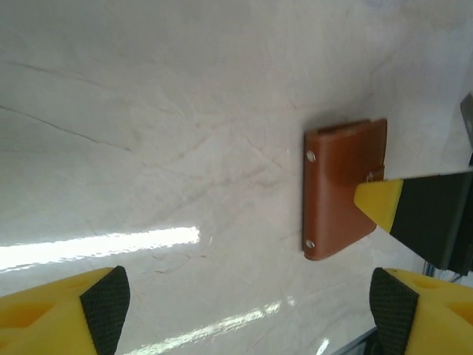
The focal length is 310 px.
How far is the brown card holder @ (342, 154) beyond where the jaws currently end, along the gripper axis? 0.135 metres
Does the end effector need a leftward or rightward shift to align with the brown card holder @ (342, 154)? right
